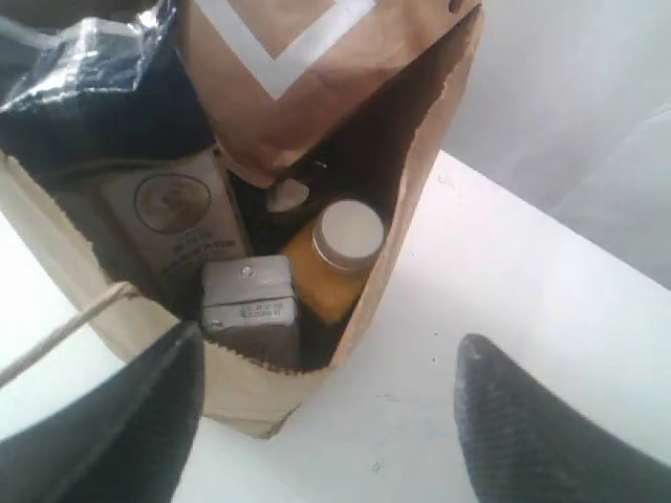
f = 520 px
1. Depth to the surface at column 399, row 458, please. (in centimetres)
Close to 38.7 cm.
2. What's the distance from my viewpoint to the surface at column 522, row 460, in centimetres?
The camera is 8.5 cm from the surface at column 522, row 460.
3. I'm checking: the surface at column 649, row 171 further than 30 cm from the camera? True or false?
true
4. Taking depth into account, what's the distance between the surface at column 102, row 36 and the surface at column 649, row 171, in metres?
The distance is about 0.546 m.
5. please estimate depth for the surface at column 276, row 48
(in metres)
Close to 0.250 m.
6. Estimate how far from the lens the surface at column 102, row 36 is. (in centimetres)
The surface at column 102, row 36 sits about 17.5 cm away.
